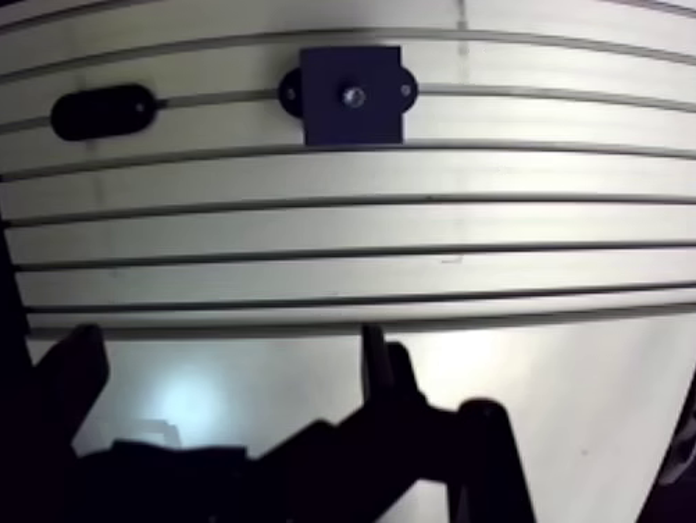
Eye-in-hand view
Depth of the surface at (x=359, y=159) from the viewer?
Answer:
About 47.0 centimetres from the camera.
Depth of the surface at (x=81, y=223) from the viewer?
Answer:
That's 47.9 centimetres.
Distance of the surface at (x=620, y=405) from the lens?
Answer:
The camera is 57.0 centimetres from the surface at (x=620, y=405).
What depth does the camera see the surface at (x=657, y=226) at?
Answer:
About 50.2 centimetres from the camera.
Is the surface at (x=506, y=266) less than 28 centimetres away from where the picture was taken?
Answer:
Nope
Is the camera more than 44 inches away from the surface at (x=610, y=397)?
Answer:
Nope
